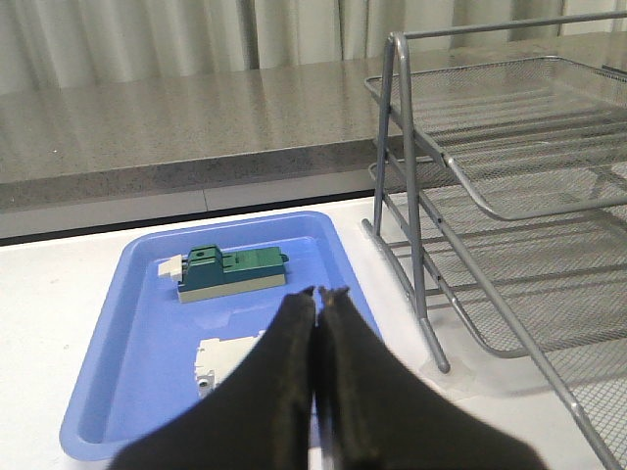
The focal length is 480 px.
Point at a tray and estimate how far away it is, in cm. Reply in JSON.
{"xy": [135, 382], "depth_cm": 43.8}
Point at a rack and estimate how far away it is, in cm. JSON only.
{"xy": [519, 235], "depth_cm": 57.8}
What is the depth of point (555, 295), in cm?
48.0
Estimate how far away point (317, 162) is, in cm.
71.9
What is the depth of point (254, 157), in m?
0.701
